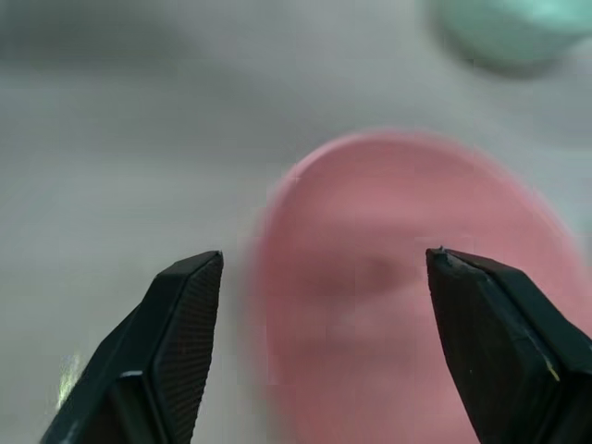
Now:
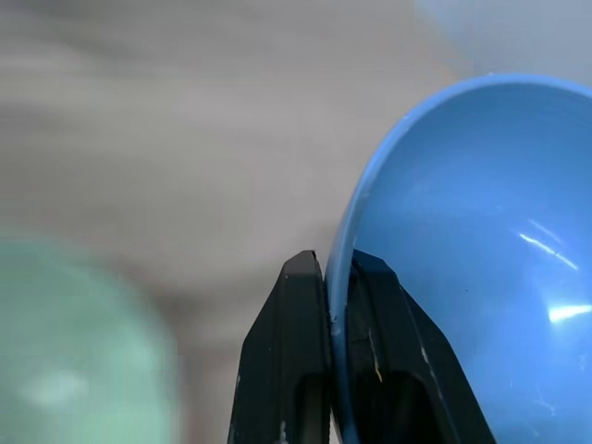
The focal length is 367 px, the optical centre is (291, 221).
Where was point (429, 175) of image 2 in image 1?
out of view
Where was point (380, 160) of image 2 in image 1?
moved
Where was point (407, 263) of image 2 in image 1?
out of view
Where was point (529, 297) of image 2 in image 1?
out of view
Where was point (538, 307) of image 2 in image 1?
out of view
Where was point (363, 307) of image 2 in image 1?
on the gripper
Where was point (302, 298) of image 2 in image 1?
on the gripper
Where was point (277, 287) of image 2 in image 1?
on the gripper
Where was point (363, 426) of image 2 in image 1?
on the gripper
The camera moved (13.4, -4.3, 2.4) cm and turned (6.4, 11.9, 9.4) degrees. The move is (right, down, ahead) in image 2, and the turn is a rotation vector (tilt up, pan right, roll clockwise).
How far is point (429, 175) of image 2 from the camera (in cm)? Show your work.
Match in image 1: out of view, so can't triangulate
Depth ≈ 11.8 cm
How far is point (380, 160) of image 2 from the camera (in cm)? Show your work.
Match in image 1: it moved, so can't triangulate
Depth ≈ 8.0 cm
